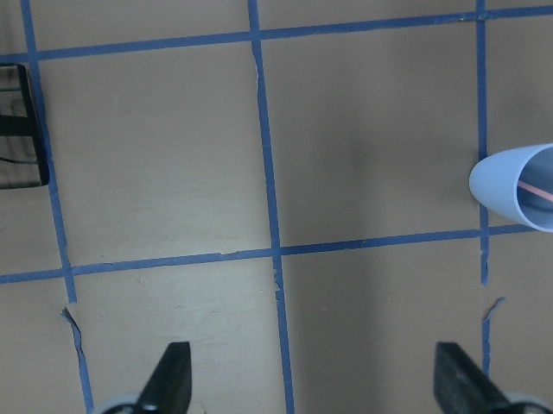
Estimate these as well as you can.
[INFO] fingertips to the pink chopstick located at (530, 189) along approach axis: 0.280 meters
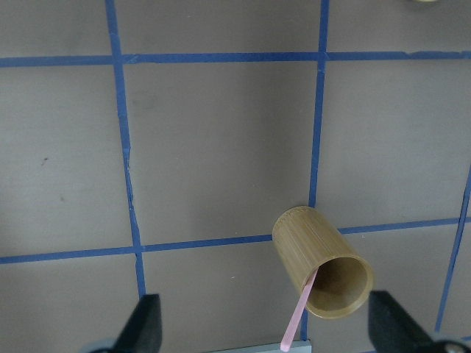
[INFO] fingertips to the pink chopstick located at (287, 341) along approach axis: 0.107 meters
